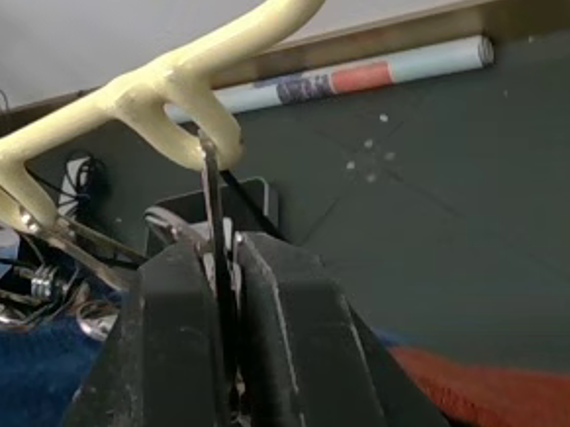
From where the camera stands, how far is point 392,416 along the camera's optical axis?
70 millimetres

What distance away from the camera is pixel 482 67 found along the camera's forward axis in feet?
3.767

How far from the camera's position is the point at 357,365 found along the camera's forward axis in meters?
0.073

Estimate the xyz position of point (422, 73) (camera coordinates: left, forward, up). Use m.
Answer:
(-0.197, 1.167, 0.208)

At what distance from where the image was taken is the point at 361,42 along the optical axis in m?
1.192

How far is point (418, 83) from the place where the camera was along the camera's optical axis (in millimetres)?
1185

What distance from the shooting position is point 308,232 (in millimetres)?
1158

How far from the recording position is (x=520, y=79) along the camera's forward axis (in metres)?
1.117

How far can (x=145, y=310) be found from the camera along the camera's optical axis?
0.248ft

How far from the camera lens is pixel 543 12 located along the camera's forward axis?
3.597ft
